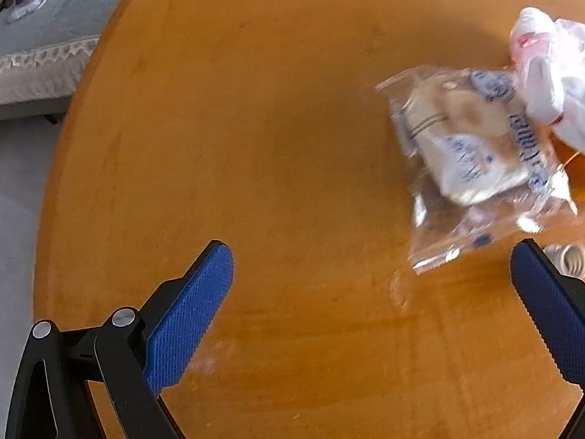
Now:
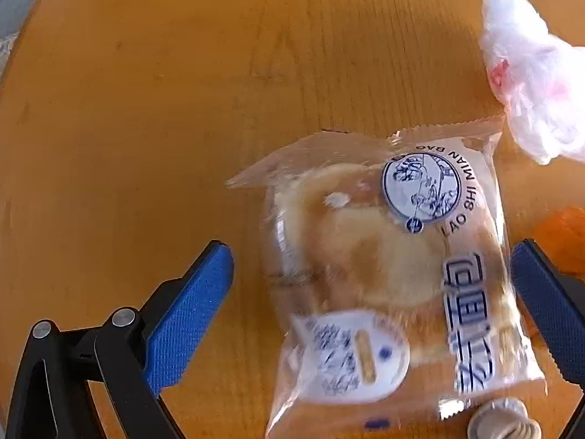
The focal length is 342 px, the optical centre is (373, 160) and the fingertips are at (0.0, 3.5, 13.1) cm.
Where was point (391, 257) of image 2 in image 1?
[482, 111]
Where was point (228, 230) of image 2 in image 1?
[357, 133]
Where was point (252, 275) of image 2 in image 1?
[378, 160]
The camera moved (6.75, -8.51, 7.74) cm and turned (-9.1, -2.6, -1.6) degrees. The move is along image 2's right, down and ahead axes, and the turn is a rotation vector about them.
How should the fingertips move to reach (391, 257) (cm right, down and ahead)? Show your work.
Same point in image 1: (482, 111)
Lens distortion: small
Corrected for the turn = (482, 111) rotated by (9.1, 2.6, 1.6) degrees = (506, 56)
Parallax in y = 56 - 257 = -201 px
Pixels from centre = 56 - 160 = -104 px
Depth = (focal length * move down - pixels from centre * move ahead) / parallax = (342 * (-8.51) - (-104) * 7.74) / (-201) = (-2910.42 - (-804.96)) / (-201) = -2105.46 / (-201) = 10.5 cm
Right of the camera = (x - centre x) * depth / focal length = (391 - 373) * 10.5 / 342 = 0.6 cm
Down from the camera = (y - centre y) * depth / focal length = (257 - 160) * 10.5 / 342 = 3.0 cm
Offset = (right, down, depth) - fingertips = (0.6, 3.0, 10.5) - (0.0, 3.5, 13.1) = (0.6, -0.5, -2.6) cm
Would closing now pinch that exact spot? maybe
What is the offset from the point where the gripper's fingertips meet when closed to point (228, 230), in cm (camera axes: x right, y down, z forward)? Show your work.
Same point in image 1: (357, 133)
Lens distortion: noticeable, but triangulation still works here
Corrected for the turn = (357, 133) rotated by (9.1, 2.6, 1.6) degrees = (374, 77)
Parallax in y = 77 - 230 = -153 px
Pixels from centre = 77 - 160 = -83 px
Depth = (focal length * move down - pixels from centre * move ahead) / parallax = (342 * (-8.51) - (-83) * 7.74) / (-153) = (-2910.42 - (-642.42)) / (-153) = -2268 / (-153) = 14.8 cm
Right of the camera ~ -6.8 cm
Down from the camera ~ 3.3 cm
Offset = (right, down, depth) - fingertips = (-6.8, 3.3, 14.8) - (0.0, 3.5, 13.1) = (-6.8, -0.2, 1.7) cm
Would closing now pinch that exact spot? no
